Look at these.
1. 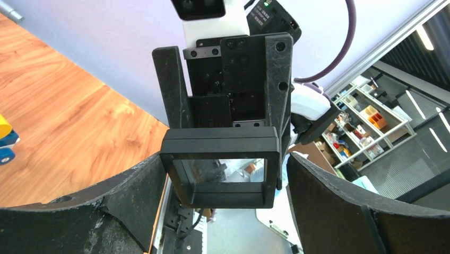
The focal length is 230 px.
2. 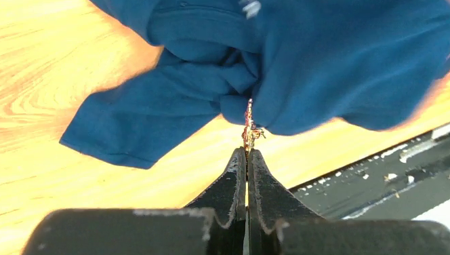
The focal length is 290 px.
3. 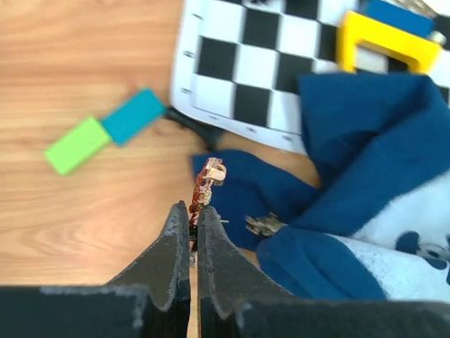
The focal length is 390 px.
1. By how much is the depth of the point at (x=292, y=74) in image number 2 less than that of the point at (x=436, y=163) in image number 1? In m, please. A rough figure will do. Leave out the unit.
3.4
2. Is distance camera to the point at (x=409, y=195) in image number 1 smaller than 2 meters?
No
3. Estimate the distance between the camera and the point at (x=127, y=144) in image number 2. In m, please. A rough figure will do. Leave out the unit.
0.3
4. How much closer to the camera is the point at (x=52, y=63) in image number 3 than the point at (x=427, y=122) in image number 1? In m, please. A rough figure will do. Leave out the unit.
3.6
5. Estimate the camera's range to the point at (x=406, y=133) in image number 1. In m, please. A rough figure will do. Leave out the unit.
4.0
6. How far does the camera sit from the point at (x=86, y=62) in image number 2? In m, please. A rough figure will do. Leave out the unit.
0.3
